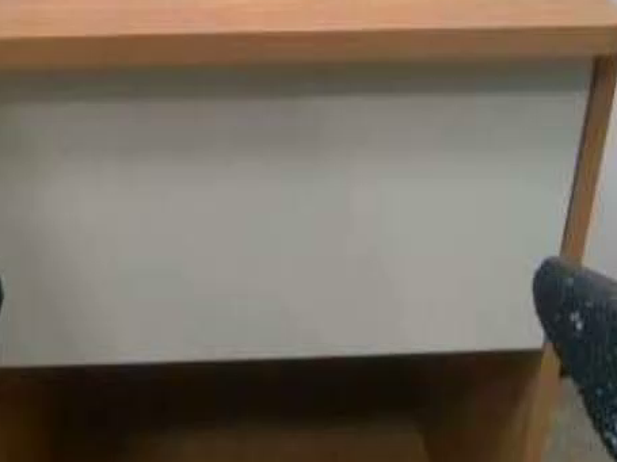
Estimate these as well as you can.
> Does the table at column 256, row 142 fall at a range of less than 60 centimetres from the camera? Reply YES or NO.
YES
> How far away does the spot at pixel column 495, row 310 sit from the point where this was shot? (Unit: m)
It's roughly 0.437 metres from the lens.
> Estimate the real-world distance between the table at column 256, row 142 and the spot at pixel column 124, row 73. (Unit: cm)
About 7.9 centimetres, straight-line.
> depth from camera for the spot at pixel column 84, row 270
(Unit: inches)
Estimated at 15.1 inches.
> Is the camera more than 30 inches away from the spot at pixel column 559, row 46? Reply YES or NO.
NO
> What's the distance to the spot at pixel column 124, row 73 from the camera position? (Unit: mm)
Estimated at 343 millimetres.
